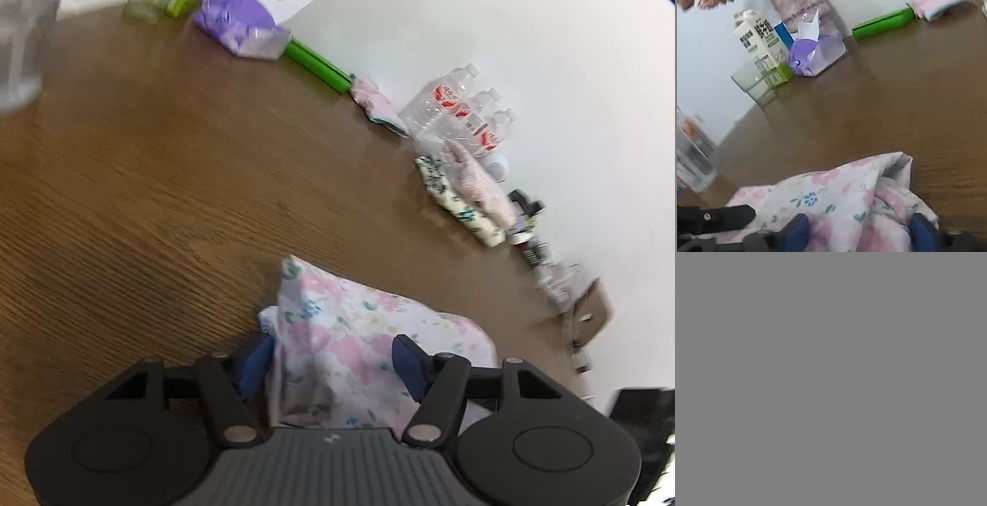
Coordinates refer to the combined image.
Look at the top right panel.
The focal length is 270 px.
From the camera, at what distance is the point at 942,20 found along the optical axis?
468 millimetres

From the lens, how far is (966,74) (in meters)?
0.28

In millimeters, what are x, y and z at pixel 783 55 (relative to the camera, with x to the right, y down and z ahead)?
(-135, -192, 714)

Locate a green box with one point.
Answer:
(884,23)

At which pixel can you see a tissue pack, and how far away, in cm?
(816, 53), 57.2 cm

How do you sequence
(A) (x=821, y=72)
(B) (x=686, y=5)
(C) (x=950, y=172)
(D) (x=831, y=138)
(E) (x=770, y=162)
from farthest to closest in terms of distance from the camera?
(B) (x=686, y=5) → (A) (x=821, y=72) → (E) (x=770, y=162) → (D) (x=831, y=138) → (C) (x=950, y=172)

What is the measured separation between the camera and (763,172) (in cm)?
36.9

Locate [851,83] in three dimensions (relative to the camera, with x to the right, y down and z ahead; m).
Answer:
(0.030, -0.071, 0.444)

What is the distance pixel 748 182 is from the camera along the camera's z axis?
369 mm

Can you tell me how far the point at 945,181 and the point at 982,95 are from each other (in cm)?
10.8

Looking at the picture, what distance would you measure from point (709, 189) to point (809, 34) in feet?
1.31

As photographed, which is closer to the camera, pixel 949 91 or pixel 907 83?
pixel 949 91

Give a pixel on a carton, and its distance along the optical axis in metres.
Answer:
[759, 46], 0.673 metres

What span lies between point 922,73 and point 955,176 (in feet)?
0.62

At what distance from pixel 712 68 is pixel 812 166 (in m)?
1.17

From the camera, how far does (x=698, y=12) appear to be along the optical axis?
1036 mm

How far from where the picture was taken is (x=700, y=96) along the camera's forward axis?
4.936 ft

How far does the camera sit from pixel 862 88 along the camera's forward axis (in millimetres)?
400

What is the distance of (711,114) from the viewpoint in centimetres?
159.2
